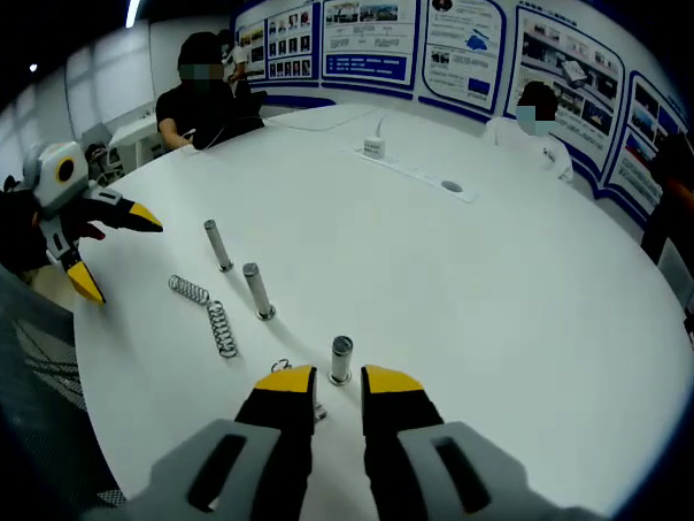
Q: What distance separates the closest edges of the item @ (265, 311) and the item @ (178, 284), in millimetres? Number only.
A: 53
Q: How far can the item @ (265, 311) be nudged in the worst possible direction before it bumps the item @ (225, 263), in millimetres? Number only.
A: 64
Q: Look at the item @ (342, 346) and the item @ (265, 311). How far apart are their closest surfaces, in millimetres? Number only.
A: 69
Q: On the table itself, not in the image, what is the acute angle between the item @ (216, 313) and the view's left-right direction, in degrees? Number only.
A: 57
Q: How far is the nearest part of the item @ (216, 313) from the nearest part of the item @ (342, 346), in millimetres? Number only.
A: 74
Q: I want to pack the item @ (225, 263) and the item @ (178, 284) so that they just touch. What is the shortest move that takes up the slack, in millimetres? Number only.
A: 33
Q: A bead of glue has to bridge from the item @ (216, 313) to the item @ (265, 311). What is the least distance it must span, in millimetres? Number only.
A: 26
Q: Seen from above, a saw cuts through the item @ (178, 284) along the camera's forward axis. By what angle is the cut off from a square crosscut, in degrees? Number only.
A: 16
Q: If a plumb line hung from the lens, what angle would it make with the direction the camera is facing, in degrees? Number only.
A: 45
